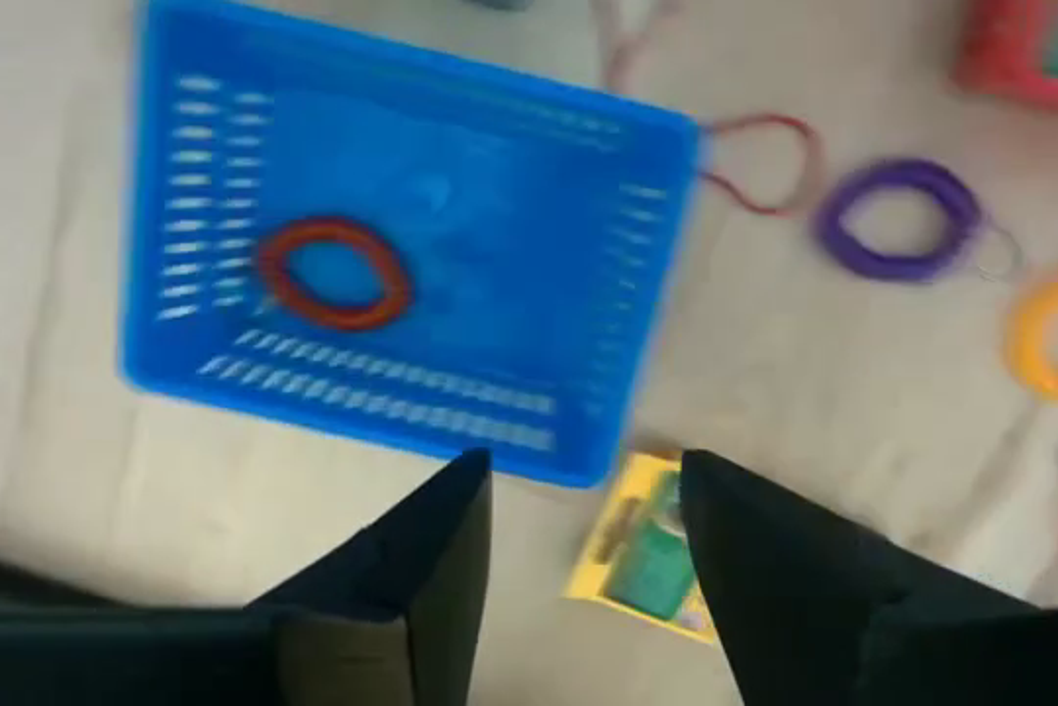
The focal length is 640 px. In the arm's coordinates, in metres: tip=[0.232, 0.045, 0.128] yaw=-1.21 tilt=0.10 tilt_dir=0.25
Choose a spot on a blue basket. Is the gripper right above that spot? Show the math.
Blue basket: at (428, 197)
Where the gripper would land: (554, 321)
Error right in the picture ≈ -0.047 m
Error up in the picture ≈ 0.046 m
Picture right, in the arm's axes = (cos(yaw), sin(yaw)) = (cos(-1.21), sin(-1.21)) = (0.353, -0.936)
Picture up, in the arm's axes = (-sin(yaw), cos(yaw)) = (0.936, 0.353)
Move = error right × picture right + error up × picture up = -0.047 × (0.353, -0.936) + 0.046 × (0.936, 0.353) = (0.026, 0.060) m
Target = tip + move = (0.232, 0.045) + (0.026, 0.060) = (0.258, 0.105) m
Distance to move = √(0.026² + 0.060²) = 0.065 m
Lined up (within 0.02 m)? 0.065 ≥ 0.02, so no
